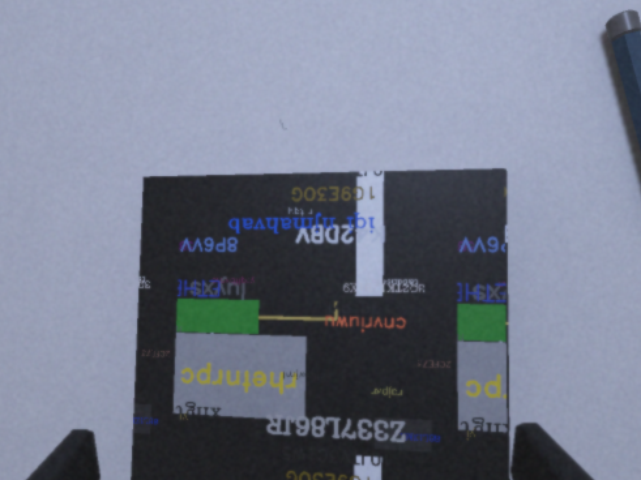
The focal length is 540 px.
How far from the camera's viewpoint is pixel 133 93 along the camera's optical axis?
231mm

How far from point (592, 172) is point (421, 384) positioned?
0.101 m

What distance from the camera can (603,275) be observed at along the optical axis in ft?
0.653

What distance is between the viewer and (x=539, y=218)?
20.4cm

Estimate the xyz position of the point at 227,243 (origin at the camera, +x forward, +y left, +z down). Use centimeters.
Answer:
(19.6, 3.4, 0.1)

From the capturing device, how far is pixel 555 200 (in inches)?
8.04

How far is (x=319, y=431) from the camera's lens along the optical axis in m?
0.184

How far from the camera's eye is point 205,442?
18.9cm

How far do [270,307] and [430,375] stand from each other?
0.060 m

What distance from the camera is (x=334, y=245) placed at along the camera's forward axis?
0.628ft

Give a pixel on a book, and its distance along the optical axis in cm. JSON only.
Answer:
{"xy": [323, 376], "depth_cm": 18.6}

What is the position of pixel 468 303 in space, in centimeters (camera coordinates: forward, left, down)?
(18.4, -5.0, 2.2)

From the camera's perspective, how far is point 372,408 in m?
0.183

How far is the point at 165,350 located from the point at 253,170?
0.080 metres

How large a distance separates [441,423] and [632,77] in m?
0.139
